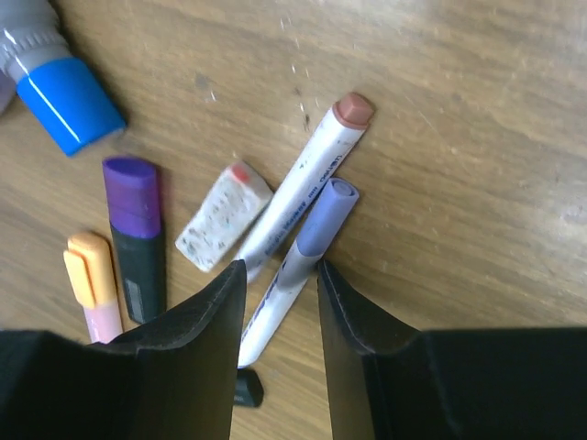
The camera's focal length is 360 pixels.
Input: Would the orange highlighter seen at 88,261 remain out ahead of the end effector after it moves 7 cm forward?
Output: nope
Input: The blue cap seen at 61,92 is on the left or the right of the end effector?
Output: Left, I think.
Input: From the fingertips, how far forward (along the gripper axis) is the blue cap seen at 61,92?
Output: Around 44 mm to go.
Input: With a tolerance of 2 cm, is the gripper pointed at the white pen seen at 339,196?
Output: nope
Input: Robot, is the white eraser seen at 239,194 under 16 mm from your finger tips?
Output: nope
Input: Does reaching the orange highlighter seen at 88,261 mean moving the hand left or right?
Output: Left, judging by the image.
